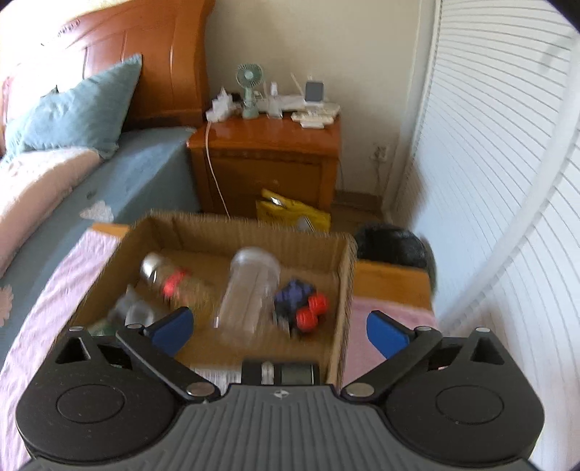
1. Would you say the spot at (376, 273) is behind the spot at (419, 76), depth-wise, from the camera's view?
nope
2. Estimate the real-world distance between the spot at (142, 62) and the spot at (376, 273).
My estimate is 109 centimeters.
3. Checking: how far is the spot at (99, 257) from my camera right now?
35 centimeters from the camera.
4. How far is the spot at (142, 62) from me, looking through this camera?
I'd estimate 76 centimeters.
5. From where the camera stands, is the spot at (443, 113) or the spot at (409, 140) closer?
Pretty sure it's the spot at (443, 113).
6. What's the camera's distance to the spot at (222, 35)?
Approximately 80 centimeters.
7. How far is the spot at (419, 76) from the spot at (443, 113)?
Straight line: 25 centimeters.
